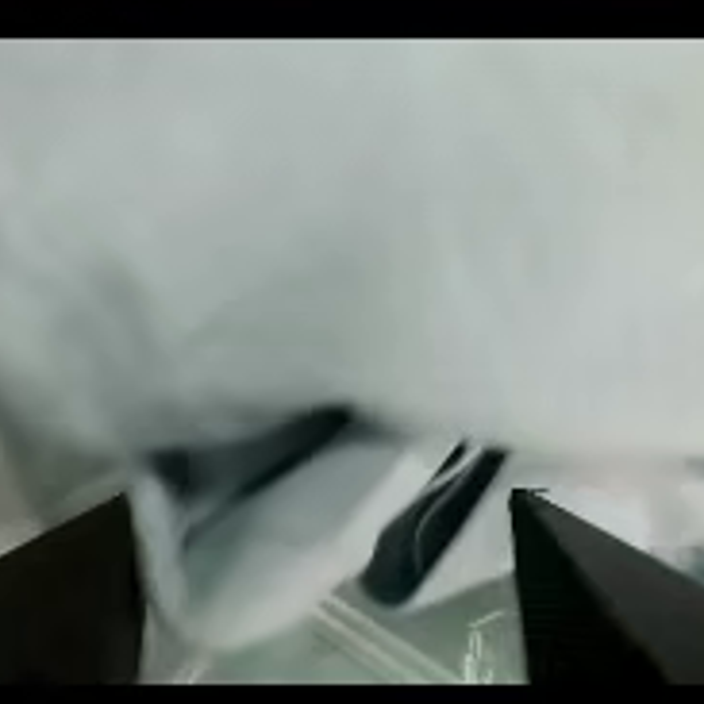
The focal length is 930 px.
**If I'm looking through this camera, how far away is pixel x=332, y=171? I need it in cm.**
Pixel x=332, y=171 sits about 17.4 centimetres away.

**Where along the depth axis is pixel x=575, y=86, counting from the camera? I need it in cm.**
I'd estimate 22.1 centimetres.

**Give me the depth of pixel x=48, y=148. I need it in cm.**
About 13.3 centimetres.

**Please compare pixel x=317, y=109 and pixel x=509, y=186 and say which is nearer to the camera.**
Pixel x=317, y=109, by the look of it.

**please estimate depth for pixel x=578, y=194
I need it in cm.**
Close to 23.7 centimetres.

